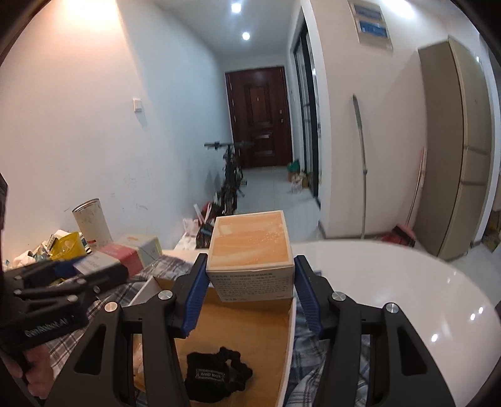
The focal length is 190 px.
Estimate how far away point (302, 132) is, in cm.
274.3
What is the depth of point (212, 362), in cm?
16.0
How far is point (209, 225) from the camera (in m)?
1.53
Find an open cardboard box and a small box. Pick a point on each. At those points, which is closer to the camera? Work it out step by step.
Open cardboard box: pixel (244, 322), depth ≈ 23.9 cm
Small box: pixel (250, 254), depth ≈ 10.7 cm
Comparison: 10.7 < 23.9
Answer: small box
